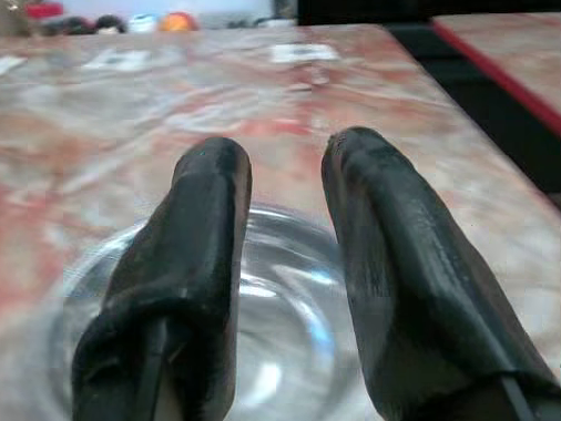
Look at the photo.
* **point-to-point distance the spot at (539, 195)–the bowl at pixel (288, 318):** 8.8in
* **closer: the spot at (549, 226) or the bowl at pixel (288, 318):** the bowl at pixel (288, 318)
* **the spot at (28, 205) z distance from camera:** 13.0in
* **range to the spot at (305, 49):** 27.0in
